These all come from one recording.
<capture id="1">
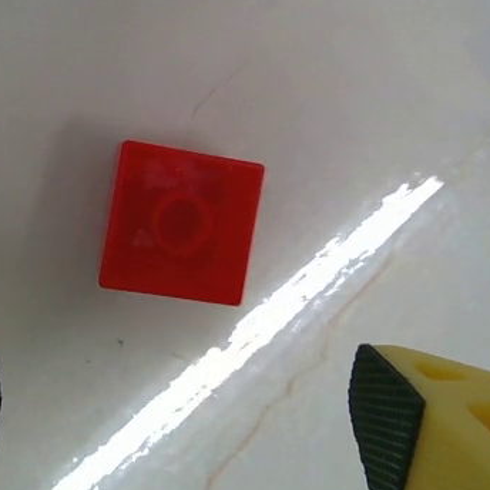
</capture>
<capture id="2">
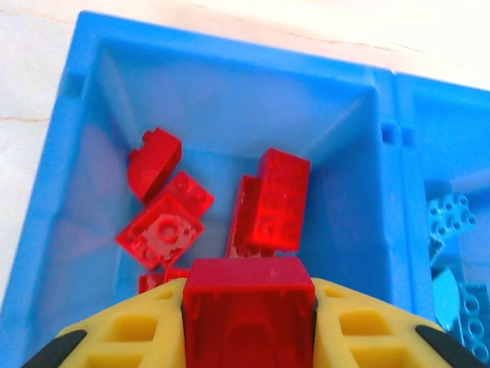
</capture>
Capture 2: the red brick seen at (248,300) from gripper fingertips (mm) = 25
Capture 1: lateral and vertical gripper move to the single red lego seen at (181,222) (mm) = right 2, up 8
